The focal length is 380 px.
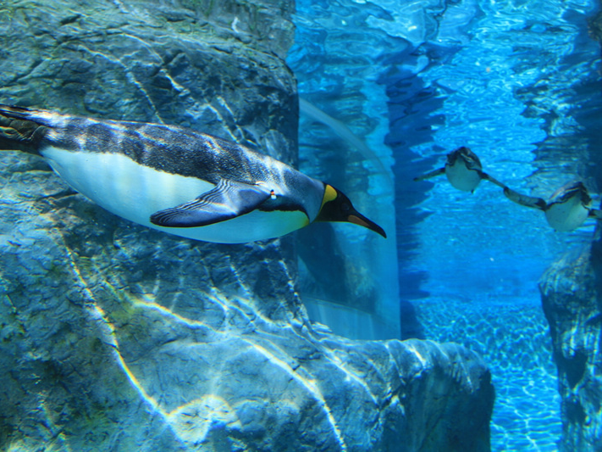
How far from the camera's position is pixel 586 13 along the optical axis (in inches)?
277

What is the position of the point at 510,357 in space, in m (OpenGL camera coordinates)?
(8.90, -5.56, -15.94)

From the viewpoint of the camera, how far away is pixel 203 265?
4.13 m

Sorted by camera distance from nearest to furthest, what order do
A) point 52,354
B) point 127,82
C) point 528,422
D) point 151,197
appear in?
point 151,197
point 52,354
point 127,82
point 528,422

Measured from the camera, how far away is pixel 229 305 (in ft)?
13.6

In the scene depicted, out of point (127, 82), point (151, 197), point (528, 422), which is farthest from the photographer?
point (528, 422)

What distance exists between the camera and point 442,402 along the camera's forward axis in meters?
5.80

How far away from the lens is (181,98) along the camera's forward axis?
14.2 ft

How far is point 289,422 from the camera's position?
3467 mm

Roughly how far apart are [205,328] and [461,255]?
991 inches

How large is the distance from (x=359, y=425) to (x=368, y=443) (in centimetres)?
22

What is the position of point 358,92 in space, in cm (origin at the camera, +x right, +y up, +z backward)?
(153, 355, -1007)

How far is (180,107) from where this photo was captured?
14.2 ft

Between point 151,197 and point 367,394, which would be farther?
point 367,394

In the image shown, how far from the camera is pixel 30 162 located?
3.63 meters

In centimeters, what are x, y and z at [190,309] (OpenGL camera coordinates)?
(-113, -85, -392)

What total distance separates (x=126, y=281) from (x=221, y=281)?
3.11 ft

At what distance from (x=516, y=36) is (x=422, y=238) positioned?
1450cm

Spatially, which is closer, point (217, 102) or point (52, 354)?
point (52, 354)

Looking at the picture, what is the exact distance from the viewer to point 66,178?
2.24 m

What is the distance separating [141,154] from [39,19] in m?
3.23

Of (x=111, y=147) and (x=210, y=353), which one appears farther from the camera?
(x=210, y=353)

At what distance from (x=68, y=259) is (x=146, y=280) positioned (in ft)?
2.35
